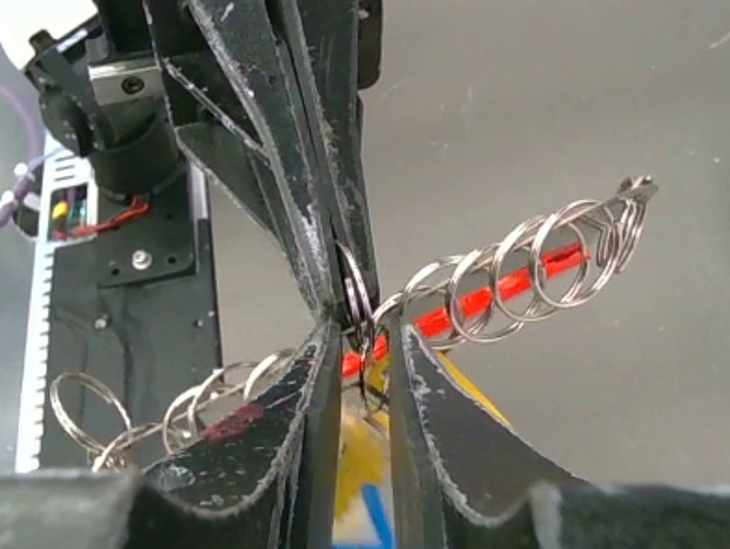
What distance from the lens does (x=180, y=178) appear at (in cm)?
55.2

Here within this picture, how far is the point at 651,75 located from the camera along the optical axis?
577 mm

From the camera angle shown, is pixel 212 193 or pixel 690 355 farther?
pixel 212 193

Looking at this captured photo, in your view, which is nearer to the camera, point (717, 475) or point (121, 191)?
point (717, 475)

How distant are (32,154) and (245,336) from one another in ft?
0.860

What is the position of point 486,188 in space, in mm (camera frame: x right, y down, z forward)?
(90, -64, 534)

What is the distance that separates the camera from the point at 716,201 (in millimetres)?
507

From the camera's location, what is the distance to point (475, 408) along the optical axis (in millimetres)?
99

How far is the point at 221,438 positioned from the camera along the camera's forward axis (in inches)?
3.52

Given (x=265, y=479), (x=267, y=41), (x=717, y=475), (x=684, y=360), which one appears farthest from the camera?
(x=684, y=360)

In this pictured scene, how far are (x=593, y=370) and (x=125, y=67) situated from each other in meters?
0.351

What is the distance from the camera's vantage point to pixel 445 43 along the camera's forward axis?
2.035 feet

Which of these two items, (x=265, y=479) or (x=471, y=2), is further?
(x=471, y=2)

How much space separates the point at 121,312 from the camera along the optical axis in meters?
0.503

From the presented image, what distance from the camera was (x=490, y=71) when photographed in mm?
597

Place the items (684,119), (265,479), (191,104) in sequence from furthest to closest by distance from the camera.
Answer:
(684,119) > (191,104) > (265,479)

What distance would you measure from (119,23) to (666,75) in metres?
0.505

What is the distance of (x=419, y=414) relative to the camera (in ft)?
0.319

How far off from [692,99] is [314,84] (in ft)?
1.650

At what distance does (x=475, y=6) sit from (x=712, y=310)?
34.5 centimetres

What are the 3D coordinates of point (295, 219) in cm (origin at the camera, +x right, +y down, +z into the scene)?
(-1.4, -1.1, 14.8)

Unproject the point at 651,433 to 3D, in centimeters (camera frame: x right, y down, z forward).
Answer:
(16.8, 9.3, 42.6)

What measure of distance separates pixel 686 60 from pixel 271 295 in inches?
15.32
